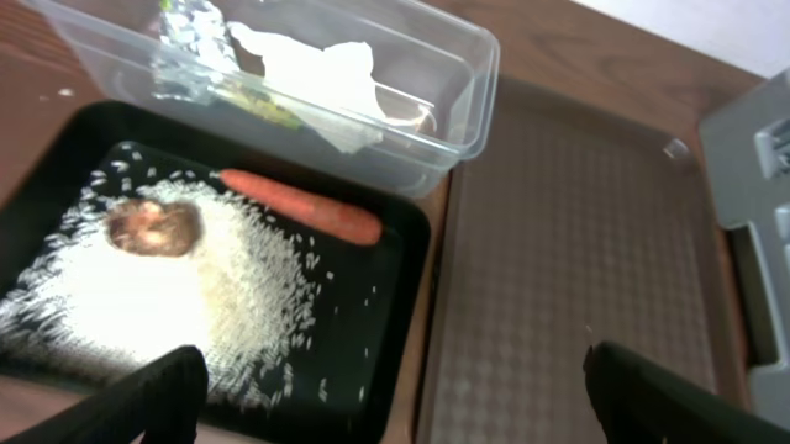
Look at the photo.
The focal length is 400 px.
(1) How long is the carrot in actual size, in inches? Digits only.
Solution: 5.2
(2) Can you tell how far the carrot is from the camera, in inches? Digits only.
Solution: 12.4
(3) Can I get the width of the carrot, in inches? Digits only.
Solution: 0.9
